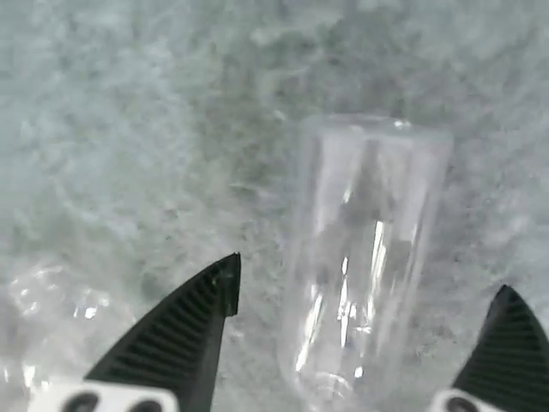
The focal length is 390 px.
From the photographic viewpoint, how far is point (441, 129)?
13.0cm

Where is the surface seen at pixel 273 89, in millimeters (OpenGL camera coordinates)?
(-3, 39, -129)

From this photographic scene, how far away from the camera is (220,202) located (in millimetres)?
144

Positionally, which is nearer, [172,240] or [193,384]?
[193,384]

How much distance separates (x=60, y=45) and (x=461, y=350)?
7.39 inches

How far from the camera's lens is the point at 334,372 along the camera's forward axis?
165mm

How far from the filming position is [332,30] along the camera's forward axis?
122mm

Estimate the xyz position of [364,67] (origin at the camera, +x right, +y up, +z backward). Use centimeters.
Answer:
(2.7, 4.5, -12.5)

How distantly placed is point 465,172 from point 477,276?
0.04 metres

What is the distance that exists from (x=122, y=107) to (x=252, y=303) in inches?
3.49

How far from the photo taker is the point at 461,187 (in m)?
0.14

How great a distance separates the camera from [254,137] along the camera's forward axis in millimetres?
135

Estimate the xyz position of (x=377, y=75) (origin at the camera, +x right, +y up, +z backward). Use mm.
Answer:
(31, 43, -126)

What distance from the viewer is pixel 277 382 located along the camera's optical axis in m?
0.17

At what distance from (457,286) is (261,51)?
0.366 ft

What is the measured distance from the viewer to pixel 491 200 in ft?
0.45

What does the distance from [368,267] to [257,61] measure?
0.276ft

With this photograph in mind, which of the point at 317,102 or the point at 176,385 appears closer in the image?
the point at 176,385

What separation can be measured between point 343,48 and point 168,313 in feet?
0.31

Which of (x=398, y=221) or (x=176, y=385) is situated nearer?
(x=176, y=385)

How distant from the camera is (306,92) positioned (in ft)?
0.42
